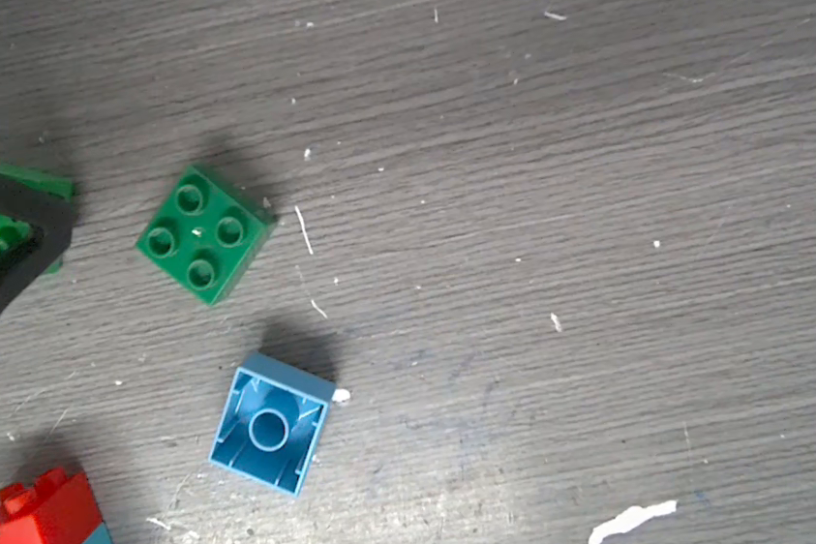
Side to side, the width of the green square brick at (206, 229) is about 33mm.
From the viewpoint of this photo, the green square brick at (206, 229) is 211mm away.
